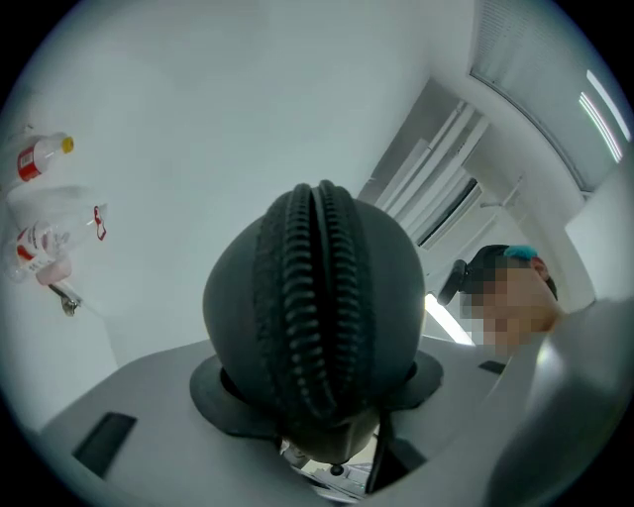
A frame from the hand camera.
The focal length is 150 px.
Prompt: Report the depth value at the spot at (x=326, y=160). (Unit: cm) Use a full sentence.
Response: Looking through the camera, the spot at (x=326, y=160) is about 71.9 cm away.

Prompt: Determine the distance from the spot at (x=408, y=178) to the spot at (x=399, y=155). (Unit: cm) Use a full sentence.
Response: A string stretched from the spot at (x=408, y=178) to the spot at (x=399, y=155) would measure 40.5 cm.

Prompt: Estimate the distance from the camera to the spot at (x=432, y=300). (Unit: cm) Use a full sentence.
Response: The distance between the lens and the spot at (x=432, y=300) is 148.2 cm.

Prompt: Does the spot at (x=408, y=178) or the spot at (x=260, y=163) sit farther from the camera? Use a full sentence.
Response: Looking at the spot at (x=408, y=178) and the spot at (x=260, y=163), the one further back is the spot at (x=408, y=178).

Prompt: Is the spot at (x=200, y=227) more in the foreground than the spot at (x=399, y=155)? Yes or no?
Response: Yes

